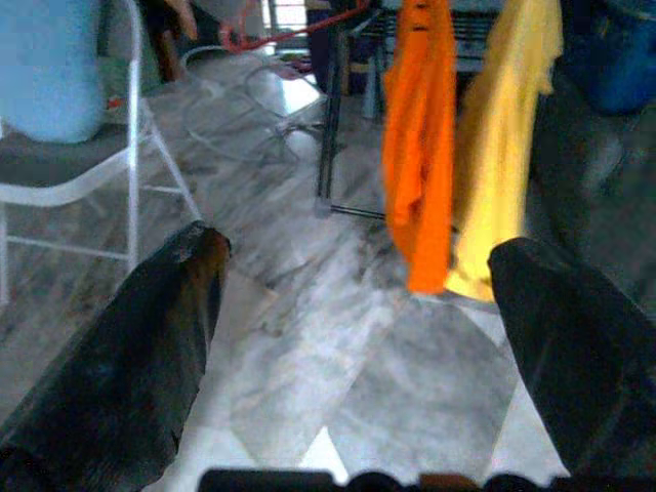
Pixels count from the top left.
distance from camera to pixel (429, 431)?
a) 131.1 centimetres b) 81.7 centimetres c) 210.4 centimetres d) 50.9 centimetres
Answer:
b
Quick one: depth of pixel (417, 312)?
a) 182.9 centimetres b) 320.3 centimetres c) 104.5 centimetres
Answer:
c
Find the depth of pixel (116, 439).
a) 3.0 centimetres b) 6.0 centimetres
Answer:
b
Tell me how much more distant pixel (383, 323) is than pixel (409, 144).
a) 33.8 centimetres b) 62.5 centimetres
Answer:
a
For this image, determine the depth of pixel (247, 281).
a) 115.5 centimetres b) 40.3 centimetres c) 195.4 centimetres d) 68.3 centimetres
Answer:
a
